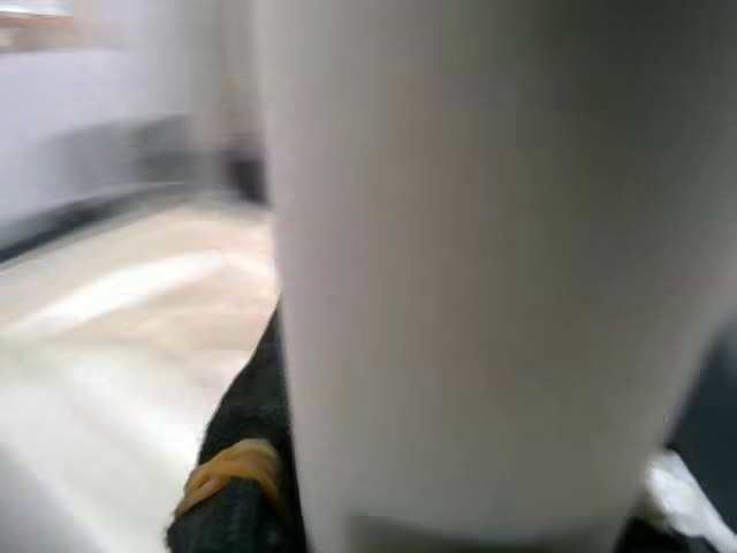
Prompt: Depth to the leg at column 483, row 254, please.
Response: Roughly 2.1 inches from the viewpoint.

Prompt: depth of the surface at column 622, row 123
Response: The surface at column 622, row 123 sits about 1.9 inches away.

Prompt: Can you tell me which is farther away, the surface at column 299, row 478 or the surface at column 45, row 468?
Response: The surface at column 45, row 468 is deeper.

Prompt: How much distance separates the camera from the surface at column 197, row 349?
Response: 14.9 inches, roughly.

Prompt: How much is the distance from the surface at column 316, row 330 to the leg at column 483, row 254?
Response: My estimate is 1.0 inches.

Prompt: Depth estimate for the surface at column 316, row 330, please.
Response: Approximately 2.5 inches.

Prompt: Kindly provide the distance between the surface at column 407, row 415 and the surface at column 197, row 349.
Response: Roughly 13.8 inches in a straight line.

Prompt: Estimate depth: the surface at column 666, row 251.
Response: 2.1 inches or so.

